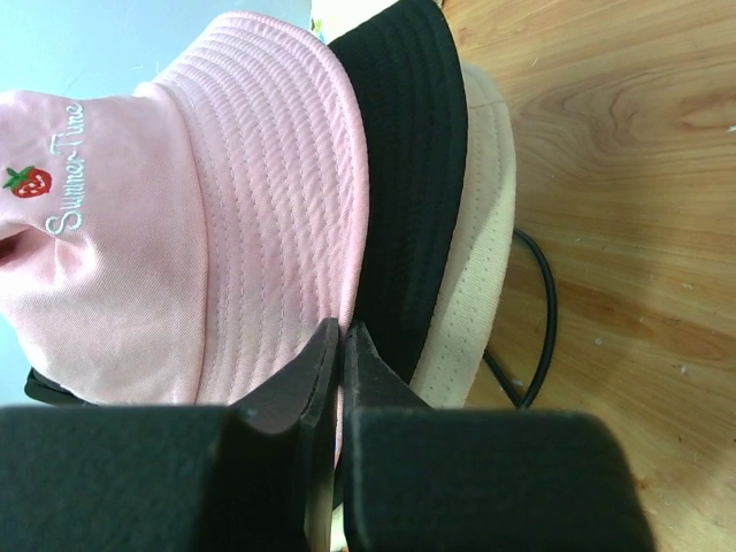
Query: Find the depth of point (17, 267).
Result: 0.149 metres
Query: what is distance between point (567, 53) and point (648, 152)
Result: 0.109 metres
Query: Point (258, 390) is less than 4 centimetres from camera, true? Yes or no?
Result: no
